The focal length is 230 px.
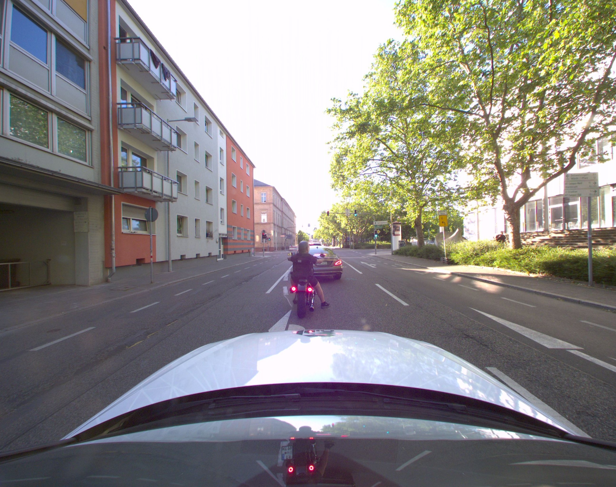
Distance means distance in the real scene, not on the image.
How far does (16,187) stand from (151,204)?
194 inches

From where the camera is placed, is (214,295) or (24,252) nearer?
(214,295)

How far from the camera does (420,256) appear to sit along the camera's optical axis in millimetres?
19668

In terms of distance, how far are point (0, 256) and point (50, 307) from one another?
6.17 meters

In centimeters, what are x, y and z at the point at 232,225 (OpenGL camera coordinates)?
(-821, 165, -2359)

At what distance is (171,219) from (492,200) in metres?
17.5

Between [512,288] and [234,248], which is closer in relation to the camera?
[512,288]

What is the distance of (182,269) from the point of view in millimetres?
14631

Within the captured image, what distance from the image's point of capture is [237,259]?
23.2m

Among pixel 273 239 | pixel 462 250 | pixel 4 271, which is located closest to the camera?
pixel 4 271

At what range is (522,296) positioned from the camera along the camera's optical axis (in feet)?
21.5

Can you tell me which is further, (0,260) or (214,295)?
(0,260)

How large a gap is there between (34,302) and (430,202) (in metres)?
26.4

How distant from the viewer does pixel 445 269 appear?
12350 millimetres

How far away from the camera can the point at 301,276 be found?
16.5 feet

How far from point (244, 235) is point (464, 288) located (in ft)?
78.0

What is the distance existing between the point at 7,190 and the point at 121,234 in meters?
3.46

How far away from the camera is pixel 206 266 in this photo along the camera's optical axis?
16427mm

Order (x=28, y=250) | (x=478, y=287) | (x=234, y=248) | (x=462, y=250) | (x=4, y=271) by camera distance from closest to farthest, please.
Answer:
(x=478, y=287) → (x=4, y=271) → (x=28, y=250) → (x=462, y=250) → (x=234, y=248)

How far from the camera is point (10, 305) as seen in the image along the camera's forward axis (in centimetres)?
611

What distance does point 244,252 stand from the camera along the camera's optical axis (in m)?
28.0

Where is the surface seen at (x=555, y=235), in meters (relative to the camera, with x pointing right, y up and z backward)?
(17.06, 0.45, -16.17)

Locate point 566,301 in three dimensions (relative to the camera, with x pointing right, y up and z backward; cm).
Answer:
(672, -153, -608)
